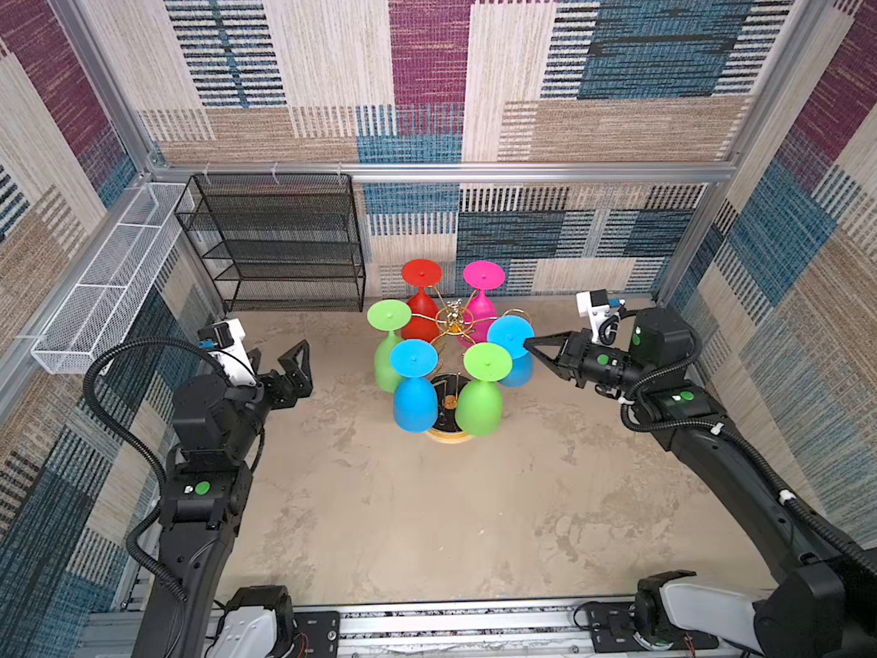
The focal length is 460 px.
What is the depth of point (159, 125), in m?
0.89
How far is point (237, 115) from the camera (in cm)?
87.5
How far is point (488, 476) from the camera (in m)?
0.93
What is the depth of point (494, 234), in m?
1.12
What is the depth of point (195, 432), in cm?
49.6
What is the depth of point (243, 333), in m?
0.61
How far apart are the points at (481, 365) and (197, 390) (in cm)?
39.7
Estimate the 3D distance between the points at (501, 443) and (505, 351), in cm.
32.3
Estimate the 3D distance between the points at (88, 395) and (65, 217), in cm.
41.9
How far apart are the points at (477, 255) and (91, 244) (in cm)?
79.7
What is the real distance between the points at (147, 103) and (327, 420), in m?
0.70
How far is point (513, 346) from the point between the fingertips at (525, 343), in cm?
2.2
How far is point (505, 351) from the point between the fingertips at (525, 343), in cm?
4.3
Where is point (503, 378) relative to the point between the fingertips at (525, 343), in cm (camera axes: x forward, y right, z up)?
-4.7, -4.4, -5.3
